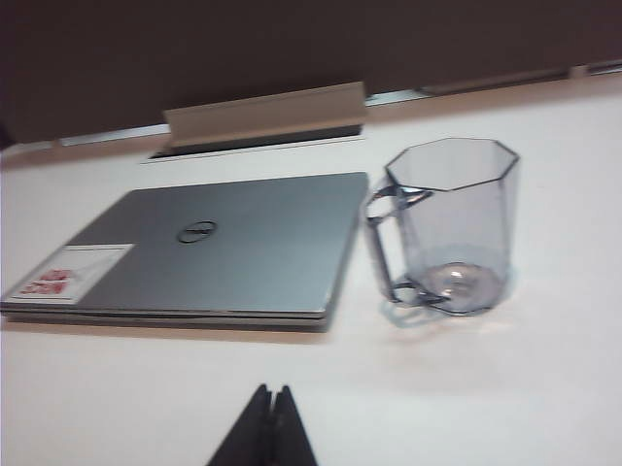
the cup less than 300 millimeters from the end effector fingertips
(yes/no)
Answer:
Yes
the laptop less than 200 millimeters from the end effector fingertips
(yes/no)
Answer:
No
